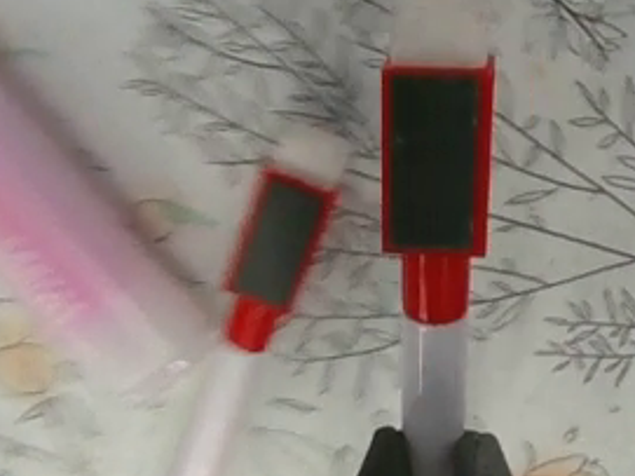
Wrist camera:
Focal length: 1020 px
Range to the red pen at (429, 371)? 13.4 cm
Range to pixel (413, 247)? 12.6 cm
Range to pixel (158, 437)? 19.9 cm
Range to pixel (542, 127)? 16.8 cm
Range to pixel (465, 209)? 12.4 cm
